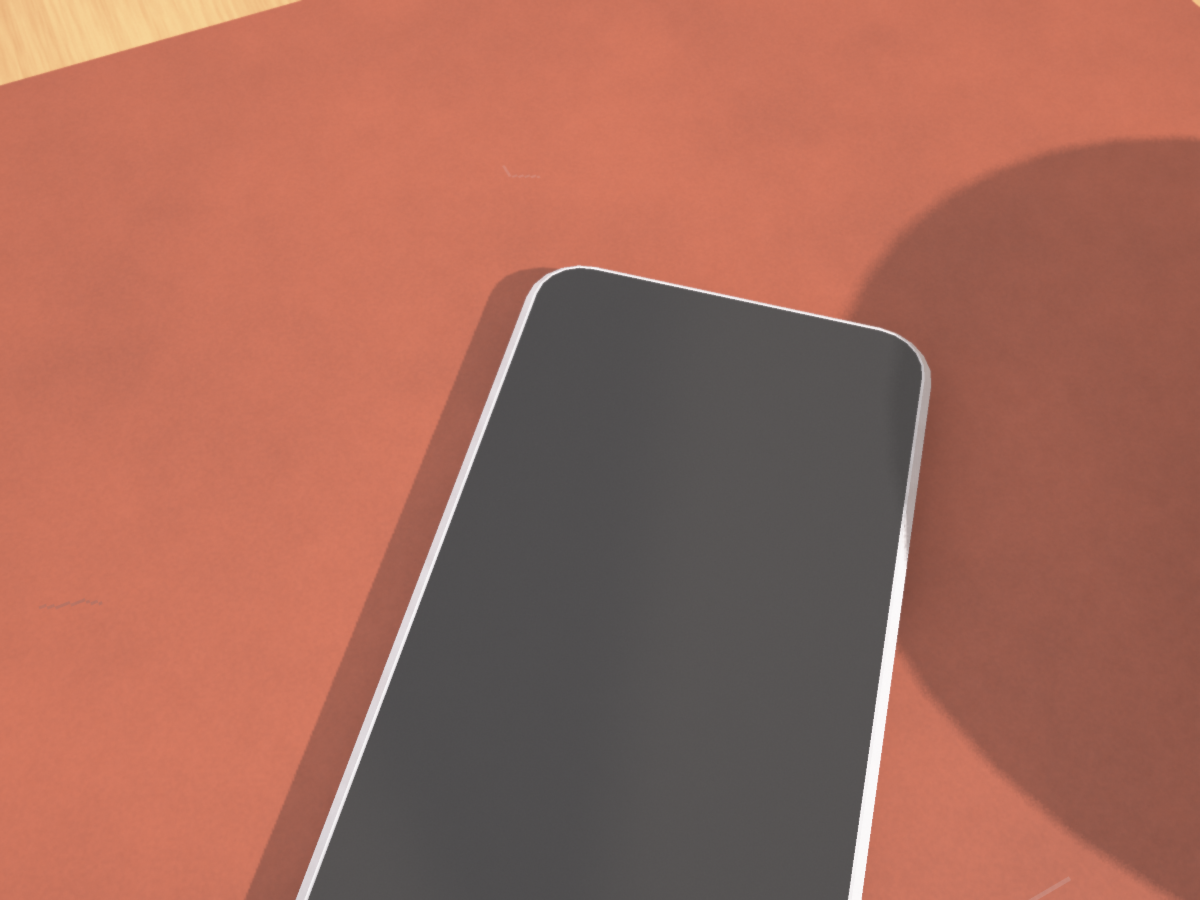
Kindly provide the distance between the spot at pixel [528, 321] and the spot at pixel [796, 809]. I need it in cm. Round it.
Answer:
9 cm.
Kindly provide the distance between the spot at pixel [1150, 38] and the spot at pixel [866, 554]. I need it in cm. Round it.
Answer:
16 cm.
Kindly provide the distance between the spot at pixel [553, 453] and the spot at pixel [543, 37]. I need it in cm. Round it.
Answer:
11 cm.
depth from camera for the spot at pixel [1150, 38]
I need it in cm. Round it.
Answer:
27 cm.
